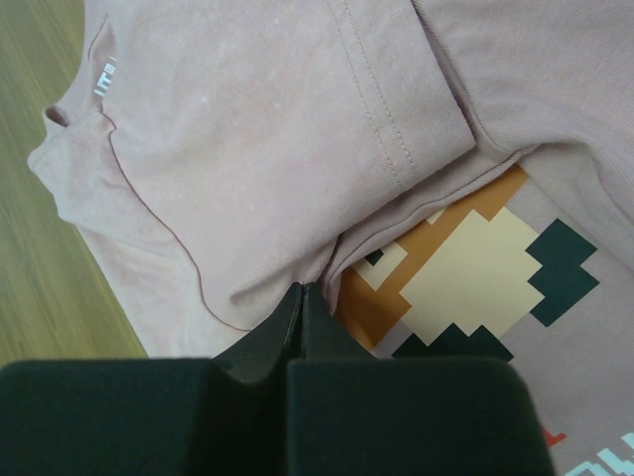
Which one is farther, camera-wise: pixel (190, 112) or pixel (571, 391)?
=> That would be pixel (190, 112).
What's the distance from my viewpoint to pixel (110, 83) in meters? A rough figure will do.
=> It's 0.22 metres away.
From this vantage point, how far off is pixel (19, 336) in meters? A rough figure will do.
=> 0.36 metres from the camera.
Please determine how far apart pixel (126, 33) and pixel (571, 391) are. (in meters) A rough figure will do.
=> I'd say 0.23 metres.
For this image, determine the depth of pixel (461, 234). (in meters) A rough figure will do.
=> Looks like 0.13 metres.
